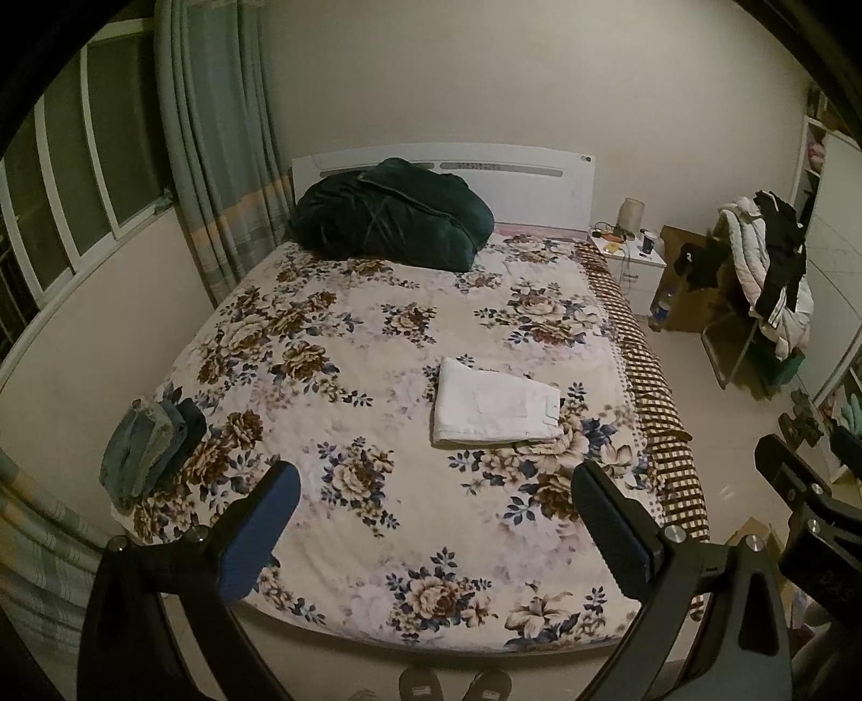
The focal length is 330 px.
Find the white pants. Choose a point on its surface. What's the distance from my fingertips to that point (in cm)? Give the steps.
Where the fingertips would meet: pixel (433, 456), depth ≈ 13.1 cm
White pants: pixel (493, 402), depth ≈ 78.5 cm
Forward = object depth − fingertip depth = 78.5 − 13.1 = 65.4 cm
Right of the fingertips ≈ 14.2 cm
Down from the fingertips ≈ 4.1 cm
Distance = √(forward² + right² + down²) = √(65.4² + 14.2² + 4.1²) = 67.0 cm
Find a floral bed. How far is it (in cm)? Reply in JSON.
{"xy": [376, 539], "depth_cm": 59.9}
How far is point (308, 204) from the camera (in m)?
1.698
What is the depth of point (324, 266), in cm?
140.0
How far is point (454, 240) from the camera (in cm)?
129.7
